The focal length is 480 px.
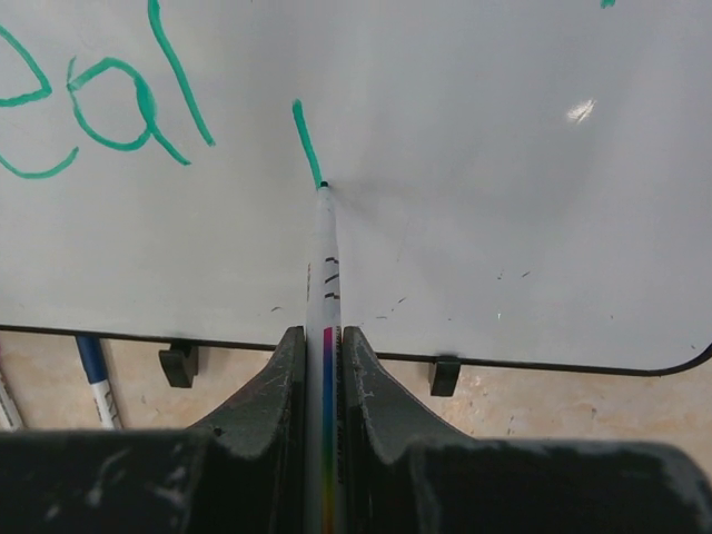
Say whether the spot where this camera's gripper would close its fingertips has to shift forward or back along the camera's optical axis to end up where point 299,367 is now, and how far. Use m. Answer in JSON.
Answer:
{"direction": "back", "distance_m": 0.046}

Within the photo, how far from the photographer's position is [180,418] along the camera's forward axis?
0.299 meters

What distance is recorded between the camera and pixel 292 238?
208mm

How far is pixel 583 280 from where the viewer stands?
0.212 meters

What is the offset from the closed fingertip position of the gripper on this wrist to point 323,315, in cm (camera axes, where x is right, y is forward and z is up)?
(-0.1, -1.1, 0.8)

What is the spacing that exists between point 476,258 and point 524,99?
73 millimetres

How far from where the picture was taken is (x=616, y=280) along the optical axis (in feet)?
0.691

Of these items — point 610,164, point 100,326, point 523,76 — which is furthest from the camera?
point 100,326

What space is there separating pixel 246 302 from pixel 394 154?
0.373ft

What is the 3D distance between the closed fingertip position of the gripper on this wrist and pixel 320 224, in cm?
4.2

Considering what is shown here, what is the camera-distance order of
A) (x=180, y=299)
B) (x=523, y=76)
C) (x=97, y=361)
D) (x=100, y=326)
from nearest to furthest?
(x=523, y=76)
(x=180, y=299)
(x=100, y=326)
(x=97, y=361)

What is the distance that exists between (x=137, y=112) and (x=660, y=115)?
175mm

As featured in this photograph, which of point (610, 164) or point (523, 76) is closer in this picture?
point (523, 76)

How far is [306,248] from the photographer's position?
0.693 ft

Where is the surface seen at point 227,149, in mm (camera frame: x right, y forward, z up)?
(-48, 177, 43)

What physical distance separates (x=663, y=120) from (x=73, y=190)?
221 mm

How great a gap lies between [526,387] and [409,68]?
0.215 meters

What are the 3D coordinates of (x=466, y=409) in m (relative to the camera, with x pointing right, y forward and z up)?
(0.067, 0.295, -0.087)

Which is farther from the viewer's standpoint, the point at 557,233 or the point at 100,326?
the point at 100,326

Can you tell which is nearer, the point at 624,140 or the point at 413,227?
the point at 624,140

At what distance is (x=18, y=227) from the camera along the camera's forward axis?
21.5 centimetres

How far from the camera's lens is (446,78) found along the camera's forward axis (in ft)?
0.496

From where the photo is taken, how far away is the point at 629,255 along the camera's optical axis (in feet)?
0.654

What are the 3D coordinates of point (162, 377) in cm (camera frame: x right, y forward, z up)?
(-12.2, 29.8, -7.0)

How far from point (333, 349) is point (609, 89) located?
0.117 meters

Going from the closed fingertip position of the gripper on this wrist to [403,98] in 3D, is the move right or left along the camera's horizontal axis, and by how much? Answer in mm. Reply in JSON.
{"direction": "right", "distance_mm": 24}

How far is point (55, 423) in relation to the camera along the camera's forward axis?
30.0cm
